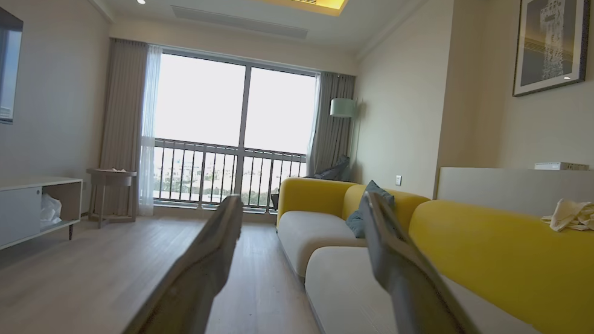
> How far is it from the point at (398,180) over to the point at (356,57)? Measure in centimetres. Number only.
194
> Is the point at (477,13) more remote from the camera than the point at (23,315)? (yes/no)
yes
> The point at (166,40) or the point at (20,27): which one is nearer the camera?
point at (20,27)
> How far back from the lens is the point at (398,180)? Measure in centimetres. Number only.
244
